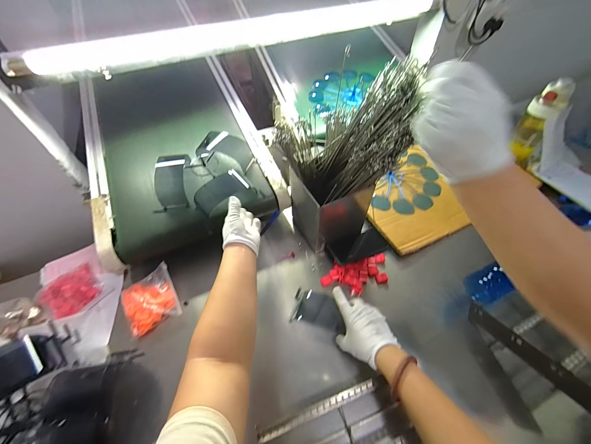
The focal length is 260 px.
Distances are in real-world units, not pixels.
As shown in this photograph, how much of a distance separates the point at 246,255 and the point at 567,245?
420mm

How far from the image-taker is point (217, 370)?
31.9cm

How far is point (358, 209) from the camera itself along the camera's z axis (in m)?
0.739

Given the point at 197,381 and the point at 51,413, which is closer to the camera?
the point at 197,381

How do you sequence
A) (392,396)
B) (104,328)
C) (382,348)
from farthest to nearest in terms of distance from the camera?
(104,328)
(382,348)
(392,396)

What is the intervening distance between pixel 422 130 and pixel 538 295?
0.687 feet

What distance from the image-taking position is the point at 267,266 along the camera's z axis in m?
0.821

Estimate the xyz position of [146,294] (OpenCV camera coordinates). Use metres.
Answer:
(-0.360, 0.175, 0.618)

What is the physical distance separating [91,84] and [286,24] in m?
0.677

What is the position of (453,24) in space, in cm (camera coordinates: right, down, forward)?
(58.3, -72.7, 94.9)

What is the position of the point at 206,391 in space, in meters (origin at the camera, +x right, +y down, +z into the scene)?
(-0.103, 0.196, 0.295)

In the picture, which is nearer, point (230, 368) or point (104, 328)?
point (230, 368)

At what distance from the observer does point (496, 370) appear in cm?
56.5

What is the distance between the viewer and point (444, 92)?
262 millimetres

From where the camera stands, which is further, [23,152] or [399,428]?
[23,152]

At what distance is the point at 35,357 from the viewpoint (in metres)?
0.444

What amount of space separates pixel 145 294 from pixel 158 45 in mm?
637

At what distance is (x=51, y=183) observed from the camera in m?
1.371

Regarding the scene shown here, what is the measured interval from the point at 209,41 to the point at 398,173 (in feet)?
2.277

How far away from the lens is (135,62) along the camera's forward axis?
66.6 centimetres

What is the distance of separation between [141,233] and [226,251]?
0.949 ft

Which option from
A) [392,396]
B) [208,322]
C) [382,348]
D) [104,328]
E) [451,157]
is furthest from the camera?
[104,328]

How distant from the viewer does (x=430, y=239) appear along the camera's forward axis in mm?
711
